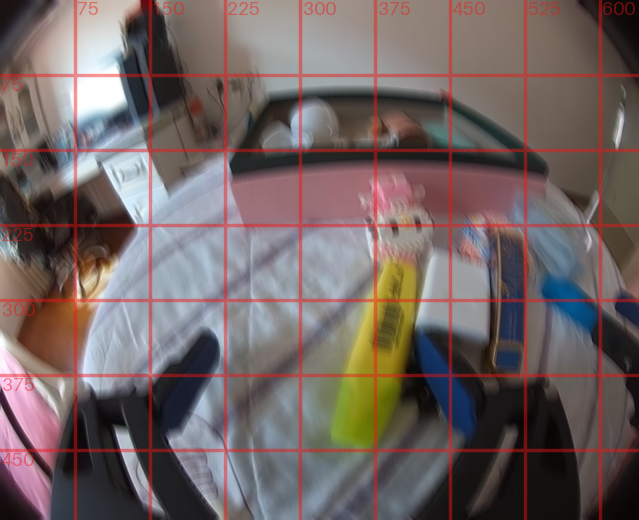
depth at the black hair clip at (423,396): 0.089 m
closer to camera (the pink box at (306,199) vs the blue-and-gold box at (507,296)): The blue-and-gold box
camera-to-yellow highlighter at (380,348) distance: 0.100 m
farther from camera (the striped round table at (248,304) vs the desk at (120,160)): The desk
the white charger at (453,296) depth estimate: 0.108 m
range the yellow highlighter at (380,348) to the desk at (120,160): 1.141 m
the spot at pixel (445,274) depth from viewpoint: 0.117 m
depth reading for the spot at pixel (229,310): 0.133 m
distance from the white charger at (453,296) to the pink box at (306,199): 0.112 m
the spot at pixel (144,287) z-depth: 0.147 m
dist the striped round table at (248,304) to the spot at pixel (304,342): 0.040 m
